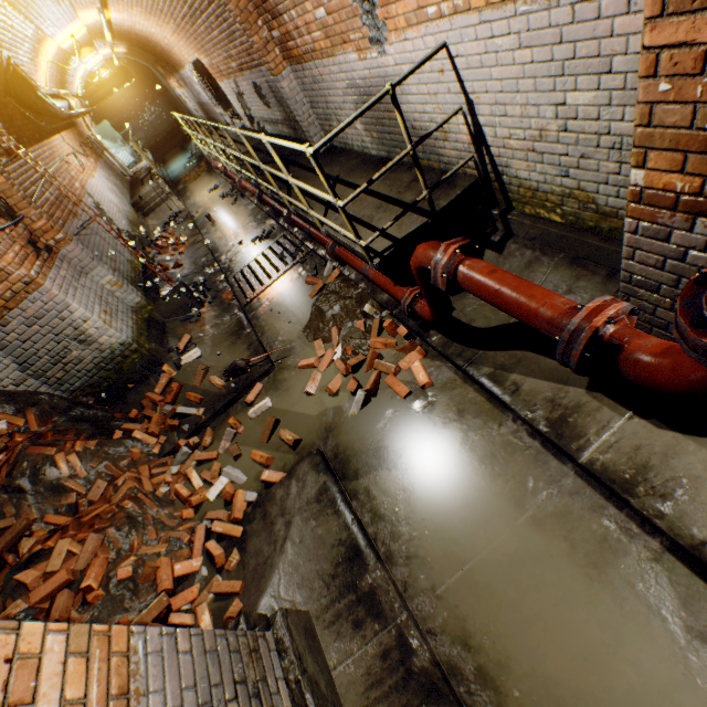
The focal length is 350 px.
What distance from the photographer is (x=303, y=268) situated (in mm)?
6324

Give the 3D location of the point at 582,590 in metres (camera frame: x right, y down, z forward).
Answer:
(1.48, 1.53, 2.28)

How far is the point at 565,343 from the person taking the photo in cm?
165

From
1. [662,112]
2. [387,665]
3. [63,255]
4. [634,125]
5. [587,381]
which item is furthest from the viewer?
[63,255]

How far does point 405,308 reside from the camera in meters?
3.76

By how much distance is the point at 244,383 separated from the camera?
4.97 metres

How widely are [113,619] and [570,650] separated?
3.60 metres

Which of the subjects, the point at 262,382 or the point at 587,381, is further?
the point at 262,382

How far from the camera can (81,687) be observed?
4.50 feet

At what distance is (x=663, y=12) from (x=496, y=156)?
2.20 m

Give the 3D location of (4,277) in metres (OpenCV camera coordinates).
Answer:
(-4.18, -0.91, 4.24)

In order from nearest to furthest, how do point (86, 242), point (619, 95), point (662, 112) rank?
1. point (662, 112)
2. point (619, 95)
3. point (86, 242)

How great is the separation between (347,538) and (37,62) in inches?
498

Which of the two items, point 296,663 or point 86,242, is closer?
point 296,663

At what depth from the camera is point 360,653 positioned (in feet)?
8.21

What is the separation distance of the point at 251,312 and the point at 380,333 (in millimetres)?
2873

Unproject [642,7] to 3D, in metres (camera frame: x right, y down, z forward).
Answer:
(1.44, -1.73, 1.76)

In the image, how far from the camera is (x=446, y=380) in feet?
11.9

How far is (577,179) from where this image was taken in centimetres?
276

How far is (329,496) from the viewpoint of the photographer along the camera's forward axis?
3346mm

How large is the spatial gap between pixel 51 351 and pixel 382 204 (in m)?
4.93

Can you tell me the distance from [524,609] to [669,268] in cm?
226

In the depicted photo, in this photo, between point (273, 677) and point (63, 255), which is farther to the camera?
point (63, 255)
